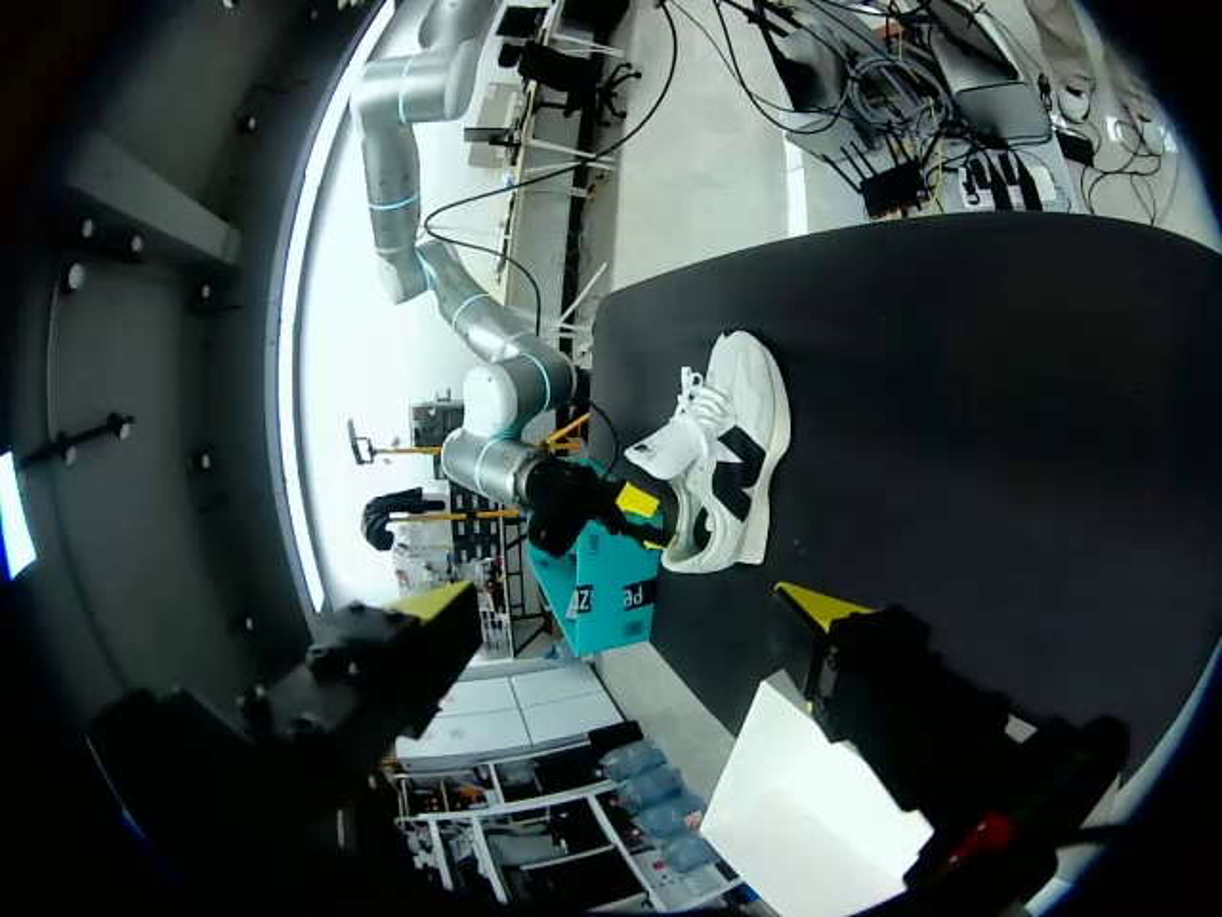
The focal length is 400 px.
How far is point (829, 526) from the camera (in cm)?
37.8
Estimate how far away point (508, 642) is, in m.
3.30
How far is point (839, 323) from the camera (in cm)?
35.4
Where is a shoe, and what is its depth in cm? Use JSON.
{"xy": [718, 449], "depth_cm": 43.1}
